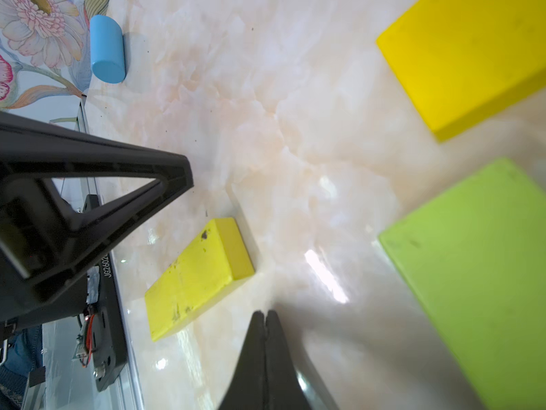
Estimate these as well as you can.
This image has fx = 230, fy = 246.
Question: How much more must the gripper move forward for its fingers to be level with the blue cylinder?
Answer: 21.1 cm

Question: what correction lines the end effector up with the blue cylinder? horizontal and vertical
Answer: left: 16.8 cm, up: 12.1 cm

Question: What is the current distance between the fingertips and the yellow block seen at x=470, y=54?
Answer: 10.1 cm

